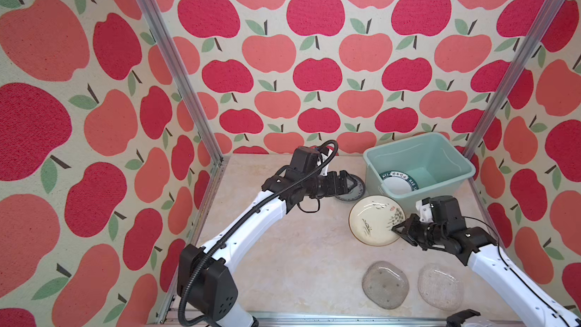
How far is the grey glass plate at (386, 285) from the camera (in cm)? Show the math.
Opposite edges: (370, 300), (401, 270)
Actual size ≈ 14.6 cm
Size in pixels = √((401 − 370)² + (300 − 270)²) = 43 px
Focal length ≈ 260 px
Distance = focal length × actual size / size in pixels = 260 × 14.6 / 43 = 88.3 cm
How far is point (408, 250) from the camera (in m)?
0.94
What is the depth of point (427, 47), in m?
0.90
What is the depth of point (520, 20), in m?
0.82
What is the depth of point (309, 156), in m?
0.61
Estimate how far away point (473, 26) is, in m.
0.84
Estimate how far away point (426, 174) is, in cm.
118.0
